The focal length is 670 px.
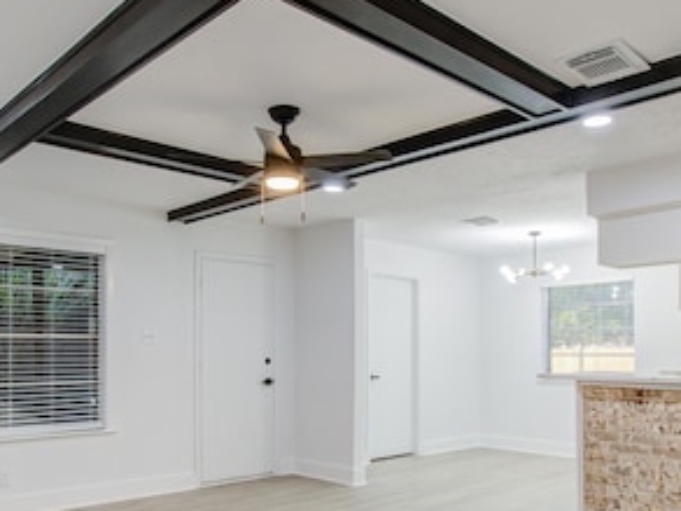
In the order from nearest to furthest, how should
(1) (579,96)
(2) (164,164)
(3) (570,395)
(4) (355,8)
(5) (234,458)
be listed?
(4) (355,8) → (1) (579,96) → (2) (164,164) → (5) (234,458) → (3) (570,395)

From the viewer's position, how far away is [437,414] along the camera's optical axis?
827 centimetres

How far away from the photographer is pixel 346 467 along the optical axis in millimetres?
6284

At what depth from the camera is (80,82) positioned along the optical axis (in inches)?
120

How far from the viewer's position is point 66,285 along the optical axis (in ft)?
18.3

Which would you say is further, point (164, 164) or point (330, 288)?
point (330, 288)

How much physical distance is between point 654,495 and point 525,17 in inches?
120

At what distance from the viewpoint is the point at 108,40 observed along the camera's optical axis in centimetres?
273

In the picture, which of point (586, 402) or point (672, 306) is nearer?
point (586, 402)

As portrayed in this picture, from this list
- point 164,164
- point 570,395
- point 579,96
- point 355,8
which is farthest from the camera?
point 570,395

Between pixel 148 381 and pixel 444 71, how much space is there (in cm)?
405

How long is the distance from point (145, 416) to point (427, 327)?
3803mm

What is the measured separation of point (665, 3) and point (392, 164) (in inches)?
82.7

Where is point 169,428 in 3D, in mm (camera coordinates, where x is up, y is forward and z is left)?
(-1597, 5949, 1579)

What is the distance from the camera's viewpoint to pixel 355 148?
14.9ft

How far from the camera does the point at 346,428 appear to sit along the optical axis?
250 inches

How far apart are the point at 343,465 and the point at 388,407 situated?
5.49 ft

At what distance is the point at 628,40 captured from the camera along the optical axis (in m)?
3.04

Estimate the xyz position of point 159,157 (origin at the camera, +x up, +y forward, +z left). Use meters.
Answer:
(0.60, 4.37, 1.16)

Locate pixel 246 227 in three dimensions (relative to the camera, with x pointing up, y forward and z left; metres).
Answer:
(0.25, 6.80, 0.96)

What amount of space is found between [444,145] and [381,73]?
100cm

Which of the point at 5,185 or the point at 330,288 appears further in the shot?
the point at 330,288

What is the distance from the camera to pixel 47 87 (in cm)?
320
